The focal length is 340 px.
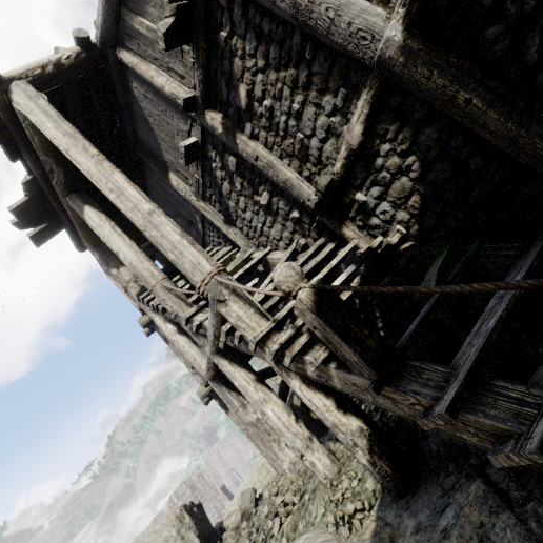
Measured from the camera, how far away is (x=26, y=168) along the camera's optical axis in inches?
289

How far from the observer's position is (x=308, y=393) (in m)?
3.95

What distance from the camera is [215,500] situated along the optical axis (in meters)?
29.8

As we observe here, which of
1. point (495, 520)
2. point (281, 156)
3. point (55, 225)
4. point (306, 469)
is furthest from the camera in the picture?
point (55, 225)

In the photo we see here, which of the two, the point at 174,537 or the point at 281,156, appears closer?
the point at 281,156

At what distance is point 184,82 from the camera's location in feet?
19.4

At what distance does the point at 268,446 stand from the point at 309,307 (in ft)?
20.6

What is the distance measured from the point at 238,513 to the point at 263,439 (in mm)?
2898

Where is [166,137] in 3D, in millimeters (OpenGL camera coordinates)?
(-2296, 2970, -7447)

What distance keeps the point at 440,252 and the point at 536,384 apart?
2.08m

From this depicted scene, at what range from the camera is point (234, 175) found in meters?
6.48

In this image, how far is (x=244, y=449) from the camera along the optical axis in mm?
55384

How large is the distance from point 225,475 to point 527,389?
58.0 meters

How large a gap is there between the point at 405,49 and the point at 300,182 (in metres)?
2.46

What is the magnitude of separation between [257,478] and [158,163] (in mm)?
9528

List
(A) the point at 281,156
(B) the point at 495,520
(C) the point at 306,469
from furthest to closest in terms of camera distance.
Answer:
(C) the point at 306,469, (A) the point at 281,156, (B) the point at 495,520

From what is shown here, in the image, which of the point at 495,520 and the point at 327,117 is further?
the point at 327,117

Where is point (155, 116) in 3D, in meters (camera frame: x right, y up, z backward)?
(-2.49, 3.35, -7.26)

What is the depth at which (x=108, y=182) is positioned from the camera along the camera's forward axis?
498 cm

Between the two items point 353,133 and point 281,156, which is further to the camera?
point 281,156

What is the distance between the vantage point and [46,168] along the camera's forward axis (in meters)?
7.05

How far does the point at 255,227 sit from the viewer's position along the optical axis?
704 cm

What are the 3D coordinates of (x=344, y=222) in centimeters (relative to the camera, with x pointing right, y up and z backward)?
(111, 74, -500)
